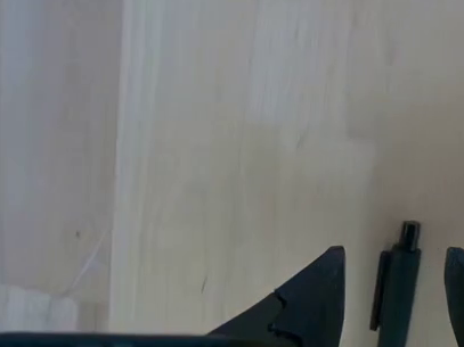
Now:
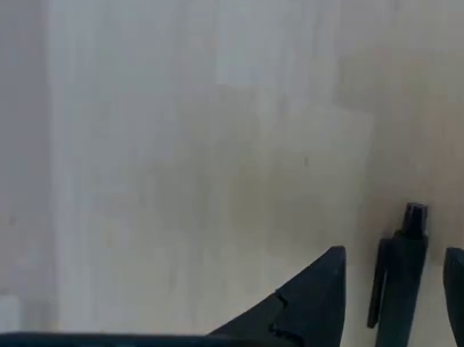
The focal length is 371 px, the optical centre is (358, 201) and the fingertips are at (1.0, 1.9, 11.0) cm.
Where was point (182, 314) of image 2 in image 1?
[214, 315]
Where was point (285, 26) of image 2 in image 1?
[305, 76]
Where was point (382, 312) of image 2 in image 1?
[382, 315]
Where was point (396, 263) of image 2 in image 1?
[394, 272]
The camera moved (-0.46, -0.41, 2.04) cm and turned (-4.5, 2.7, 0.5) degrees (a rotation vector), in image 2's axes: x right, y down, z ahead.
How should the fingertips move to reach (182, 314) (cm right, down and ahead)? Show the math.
In image 1: (214, 315)
Lens distortion: small
Without the rotation = (214, 315) rotated by (4.5, -2.7, -0.5) degrees = (198, 287)
Shift in y = 287 - 314 = -27 px
Pixels from centre = 287 - 201 = 86 px
Depth = (focal length * move down - pixels from centre * move ahead) / shift = (371 * (-0.41) - 86 * 2.04) / (-27) = (-152.11 - 175.44) / (-27) = -327.55 / (-27) = 12.1 cm
Right of the camera = (x - centre x) * depth / focal length = (182 - 358) * 12.1 / 371 = -5.7 cm
Down from the camera = (y - centre y) * depth / focal length = (314 - 201) * 12.1 / 371 = 3.7 cm
From the fingertips = (right, down, depth) - fingertips = (-5.7, 3.7, 12.1) - (1.0, 1.9, 11.0) = (-6.7, 1.8, 1.1) cm
Between the fingers? no
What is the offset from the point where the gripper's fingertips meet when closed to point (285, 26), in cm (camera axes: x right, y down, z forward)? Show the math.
In image 1: (305, 76)
Lens distortion: small
Without the rotation = (305, 76) rotated by (4.5, -2.7, -0.5) degrees = (284, 42)
Shift in y = 42 - 26 = 16 px
Pixels from centre = 42 - 201 = -159 px
Depth = (focal length * move down - pixels from centre * move ahead) / shift = (371 * (-0.41) - (-159) * 2.04) / 16 = (-152.11 - (-324.36)) / 16 = 172.25 / 16 = 10.8 cm
Right of the camera = (x - centre x) * depth / focal length = (285 - 358) * 10.8 / 371 = -2.1 cm
Down from the camera = (y - centre y) * depth / focal length = (26 - 201) * 10.8 / 371 = -5.1 cm
From the fingertips = (right, down, depth) - fingertips = (-2.1, -5.1, 10.8) - (1.0, 1.9, 11.0) = (-3.1, -7.0, -0.2) cm
Between the fingers? no
